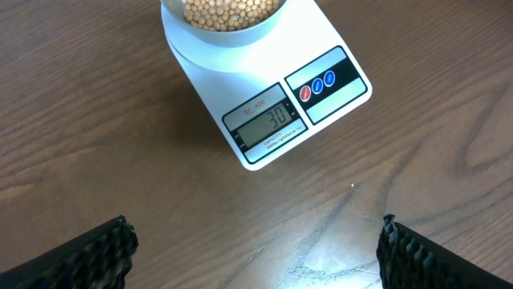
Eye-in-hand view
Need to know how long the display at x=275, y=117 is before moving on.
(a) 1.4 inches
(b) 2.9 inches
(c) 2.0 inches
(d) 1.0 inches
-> c
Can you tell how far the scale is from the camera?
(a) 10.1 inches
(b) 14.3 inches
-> a
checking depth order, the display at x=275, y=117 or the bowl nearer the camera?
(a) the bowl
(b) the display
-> a
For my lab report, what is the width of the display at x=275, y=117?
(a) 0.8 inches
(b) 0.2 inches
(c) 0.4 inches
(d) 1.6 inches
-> a
